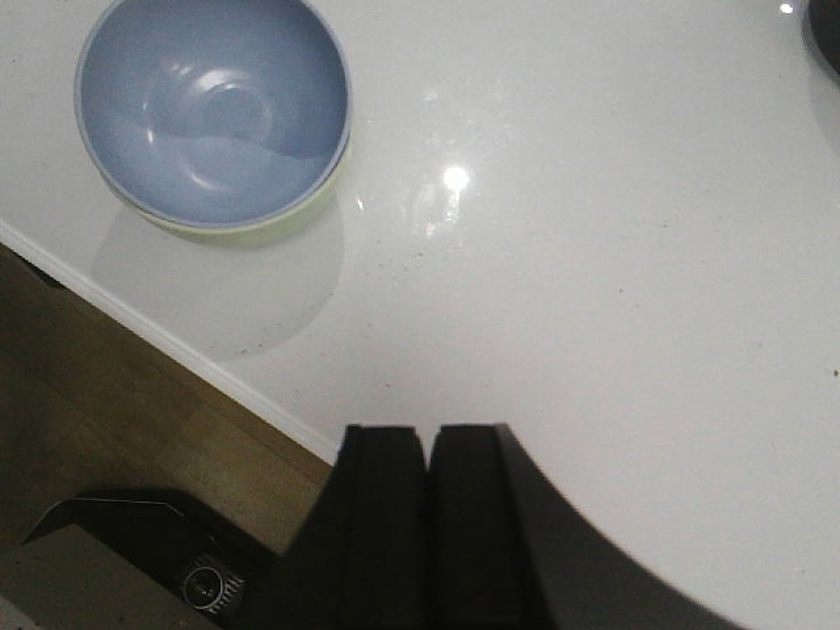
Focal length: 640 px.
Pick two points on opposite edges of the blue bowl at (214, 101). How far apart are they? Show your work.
Actual span ~ 12.9 cm
Opposite edges: (76, 116), (349, 116)
Span in pixels = 349 - 76 = 273 px
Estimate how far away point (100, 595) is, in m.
0.756
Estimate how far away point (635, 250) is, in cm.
38.6
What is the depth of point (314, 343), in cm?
35.5
